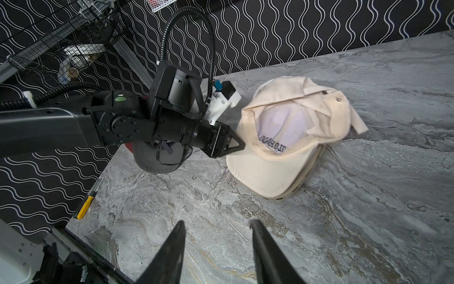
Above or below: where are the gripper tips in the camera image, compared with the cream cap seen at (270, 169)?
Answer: In the camera image, the gripper tips are below the cream cap seen at (270, 169).
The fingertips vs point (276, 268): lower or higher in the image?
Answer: In the image, the fingertips appear higher than point (276, 268).
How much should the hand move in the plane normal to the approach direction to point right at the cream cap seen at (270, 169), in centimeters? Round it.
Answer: It's 9 centimetres right and 10 centimetres down in the gripper's frame.
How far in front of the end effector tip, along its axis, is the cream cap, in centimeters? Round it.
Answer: 18 centimetres or so.
